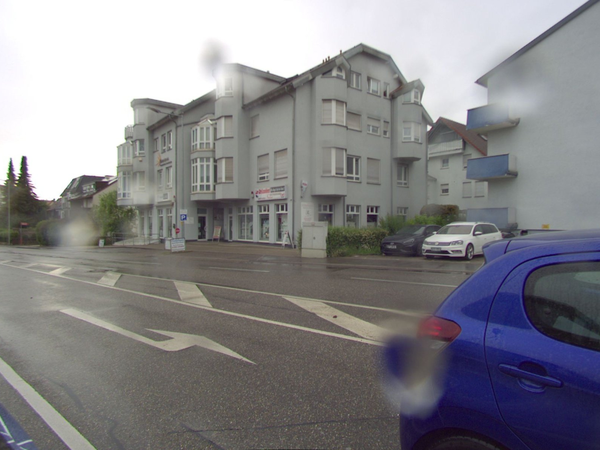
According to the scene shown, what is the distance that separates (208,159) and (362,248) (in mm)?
14352

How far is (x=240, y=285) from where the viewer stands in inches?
372

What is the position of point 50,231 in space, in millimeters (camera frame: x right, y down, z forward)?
(-25978, 716, 38273)

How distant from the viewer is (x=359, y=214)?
83.9ft

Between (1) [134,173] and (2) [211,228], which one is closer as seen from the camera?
(2) [211,228]

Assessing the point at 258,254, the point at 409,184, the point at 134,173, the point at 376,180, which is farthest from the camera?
the point at 134,173

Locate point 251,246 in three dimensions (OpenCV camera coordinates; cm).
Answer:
(-322, 143, 2488)

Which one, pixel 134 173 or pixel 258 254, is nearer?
pixel 258 254

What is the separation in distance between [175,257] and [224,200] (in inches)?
266

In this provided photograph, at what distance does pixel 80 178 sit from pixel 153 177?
160ft

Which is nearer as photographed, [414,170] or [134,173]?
[414,170]

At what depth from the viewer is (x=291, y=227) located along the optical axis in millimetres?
22339

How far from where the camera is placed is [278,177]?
926 inches

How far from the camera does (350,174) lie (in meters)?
26.9

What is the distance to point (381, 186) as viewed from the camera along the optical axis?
26.9 meters

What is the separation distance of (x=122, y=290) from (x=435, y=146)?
37.6 m

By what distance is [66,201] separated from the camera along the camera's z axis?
75.7 m

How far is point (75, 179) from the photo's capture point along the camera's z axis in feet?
244

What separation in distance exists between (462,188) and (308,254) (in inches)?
1097

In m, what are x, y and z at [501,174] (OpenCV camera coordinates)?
(10.22, -2.46, 19.20)

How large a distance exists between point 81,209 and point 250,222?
37.5 m

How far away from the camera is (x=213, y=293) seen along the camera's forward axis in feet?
97.4

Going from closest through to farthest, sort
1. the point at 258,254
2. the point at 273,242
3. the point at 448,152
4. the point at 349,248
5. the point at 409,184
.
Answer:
1. the point at 349,248
2. the point at 258,254
3. the point at 273,242
4. the point at 409,184
5. the point at 448,152
